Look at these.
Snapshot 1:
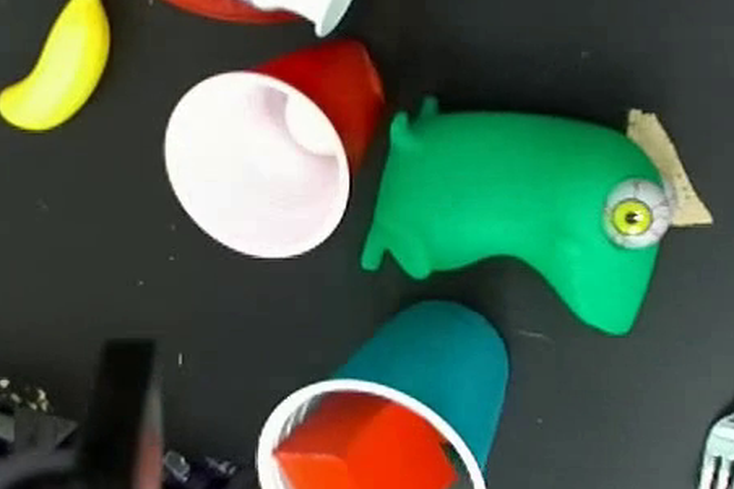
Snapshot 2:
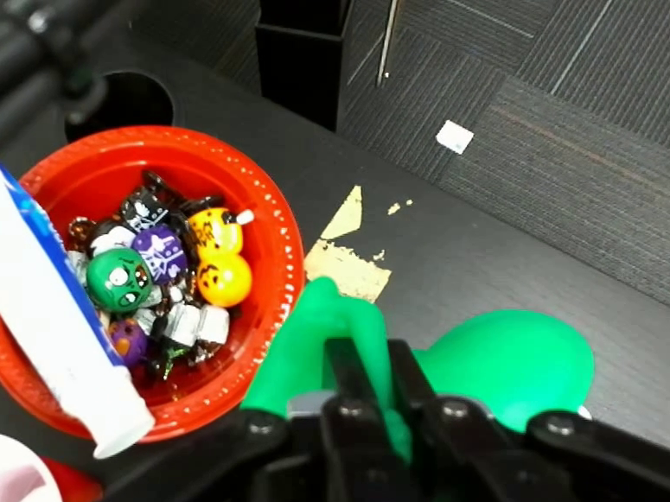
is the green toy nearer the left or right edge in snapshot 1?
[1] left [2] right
[2] right
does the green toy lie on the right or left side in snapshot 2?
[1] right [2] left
[2] left
